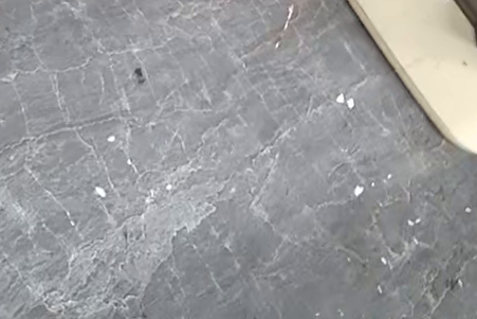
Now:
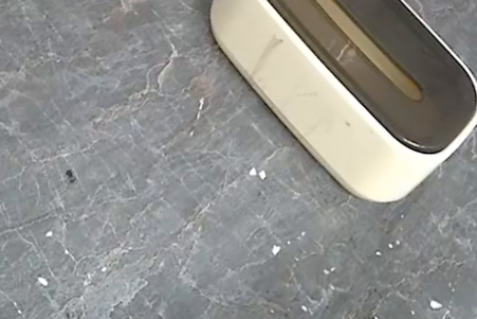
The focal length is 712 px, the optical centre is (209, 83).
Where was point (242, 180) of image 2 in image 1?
[328, 107]
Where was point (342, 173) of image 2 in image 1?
[441, 114]
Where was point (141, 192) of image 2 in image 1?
[216, 104]
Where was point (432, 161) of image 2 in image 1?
out of view
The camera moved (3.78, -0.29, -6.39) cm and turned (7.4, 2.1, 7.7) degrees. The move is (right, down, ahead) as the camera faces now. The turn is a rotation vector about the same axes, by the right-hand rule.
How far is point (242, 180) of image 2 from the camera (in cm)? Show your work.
Match in image 1: (328, 107)
Lens distortion: small, but non-square pixels can throw off triangulation
Depth by eye ≈ 48.8 cm
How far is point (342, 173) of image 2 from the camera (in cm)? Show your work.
Match in image 1: (441, 114)
Lens distortion: small, but non-square pixels can throw off triangulation
Depth by eye ≈ 50.4 cm
